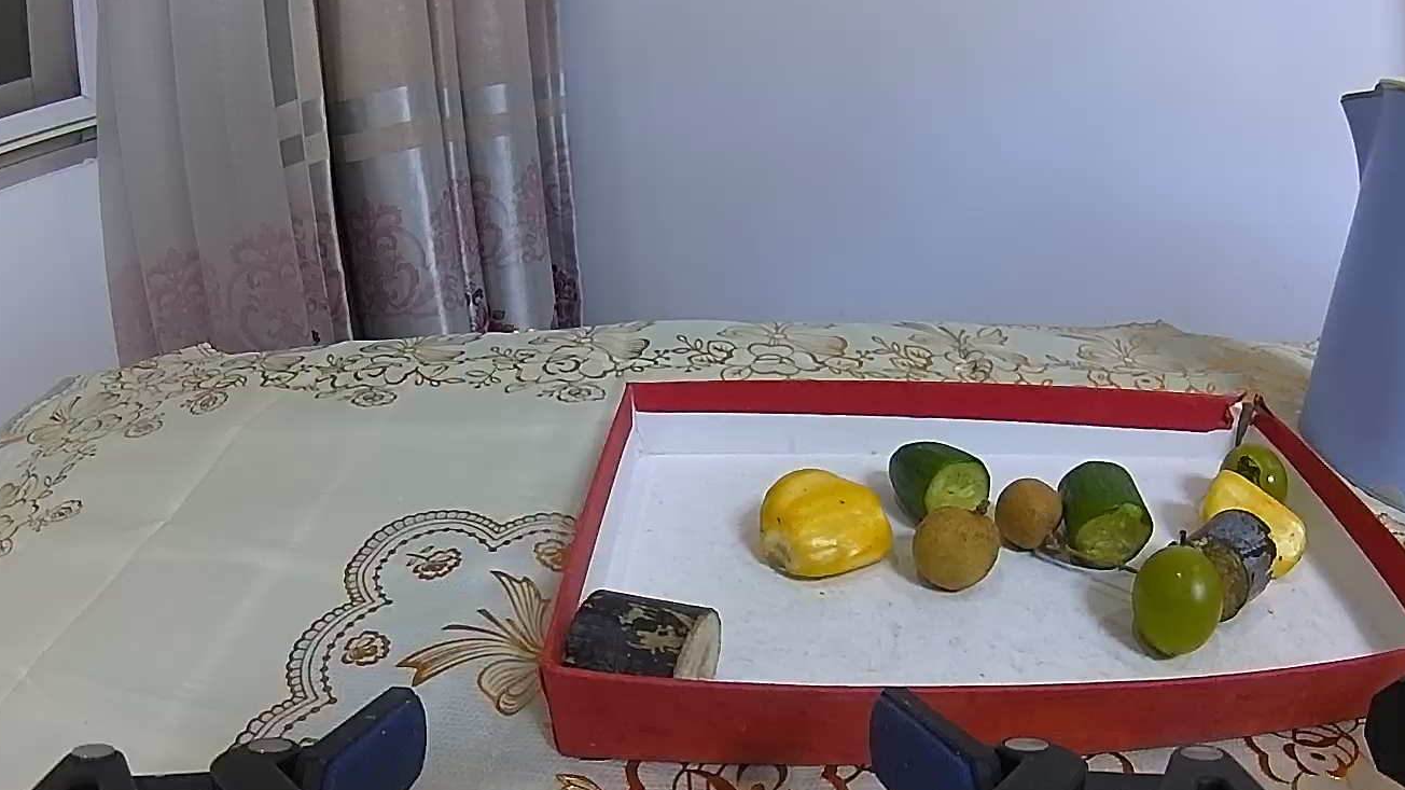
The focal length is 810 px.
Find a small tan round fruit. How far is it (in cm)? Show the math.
Location: (958, 540)
Opposite edges: (941, 588), (967, 510)
Size in the image = sqrt((967 - 941)^2 + (588 - 510)^2) = 82 px
True size: about 2.8 cm
Depth = focal length * true size / size in the image = 810 * 2.8 / 82 = 27.7 cm
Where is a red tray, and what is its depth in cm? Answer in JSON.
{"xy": [604, 715], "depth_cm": 20.3}
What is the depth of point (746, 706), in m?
0.20
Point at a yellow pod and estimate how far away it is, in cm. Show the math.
Location: (820, 525)
Opposite edges: (760, 523), (889, 523)
Size in the image = 889 - 760 = 129 px
True size: about 4.6 cm
Depth = focal length * true size / size in the image = 810 * 4.6 / 129 = 28.9 cm
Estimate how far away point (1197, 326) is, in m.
0.86
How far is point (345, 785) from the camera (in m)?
0.10
